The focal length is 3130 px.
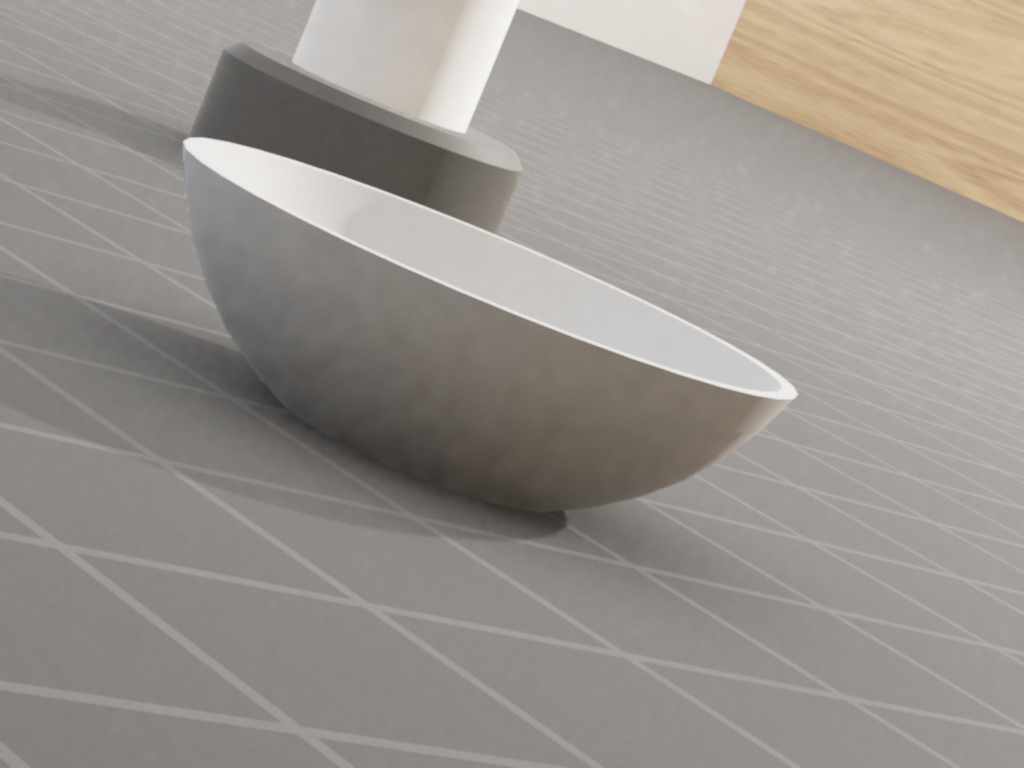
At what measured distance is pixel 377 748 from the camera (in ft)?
1.208

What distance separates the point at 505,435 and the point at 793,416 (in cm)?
36.2

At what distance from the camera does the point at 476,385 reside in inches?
20.56

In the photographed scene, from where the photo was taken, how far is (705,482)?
688 mm

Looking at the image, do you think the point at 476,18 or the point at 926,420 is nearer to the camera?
the point at 476,18

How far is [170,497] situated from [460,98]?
1.546ft

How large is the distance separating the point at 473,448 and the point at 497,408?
0.012 meters

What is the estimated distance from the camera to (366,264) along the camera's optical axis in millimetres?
517

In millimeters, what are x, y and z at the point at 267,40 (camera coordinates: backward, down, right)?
(-1558, -171, -122)

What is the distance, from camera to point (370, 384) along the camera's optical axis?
53.0 cm

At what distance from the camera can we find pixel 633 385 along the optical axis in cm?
52.4

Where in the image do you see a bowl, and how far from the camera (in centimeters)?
(456, 350), 51.9 centimeters

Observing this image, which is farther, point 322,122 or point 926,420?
point 926,420

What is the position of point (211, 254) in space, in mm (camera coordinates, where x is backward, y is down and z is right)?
(-548, -23, -53)

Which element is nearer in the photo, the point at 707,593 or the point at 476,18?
the point at 707,593

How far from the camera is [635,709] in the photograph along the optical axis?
44.3 cm

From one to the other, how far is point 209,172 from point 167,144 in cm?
37.3

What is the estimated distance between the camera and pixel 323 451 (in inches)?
21.21
